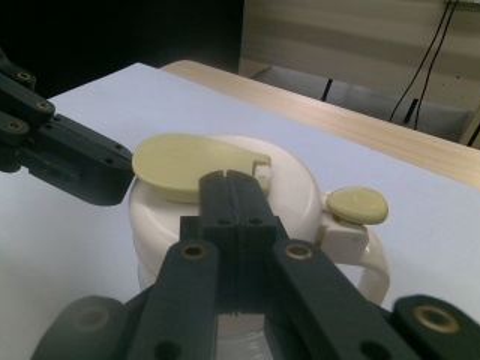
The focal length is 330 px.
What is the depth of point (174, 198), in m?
0.102
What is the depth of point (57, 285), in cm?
23.1
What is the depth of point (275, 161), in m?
0.128
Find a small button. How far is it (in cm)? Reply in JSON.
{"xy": [357, 204], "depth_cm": 12.1}
